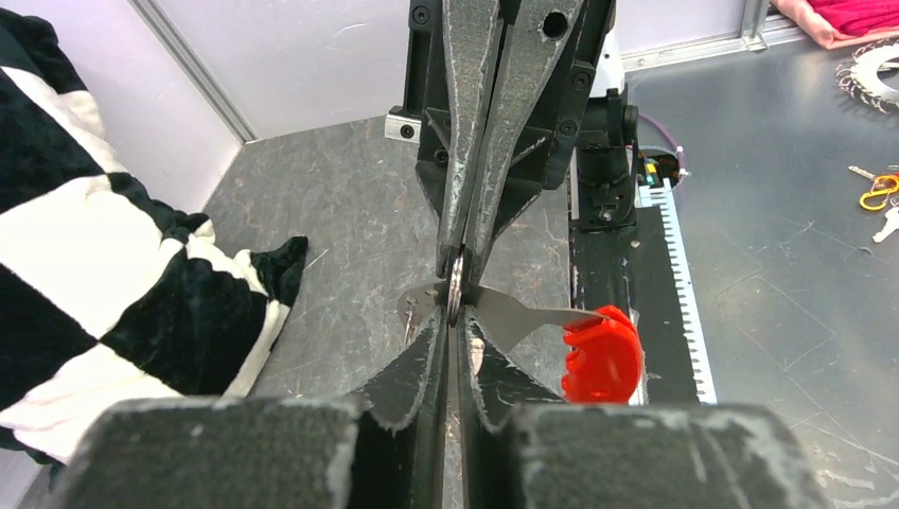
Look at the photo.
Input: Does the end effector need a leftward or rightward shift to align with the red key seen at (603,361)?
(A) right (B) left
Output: (A)
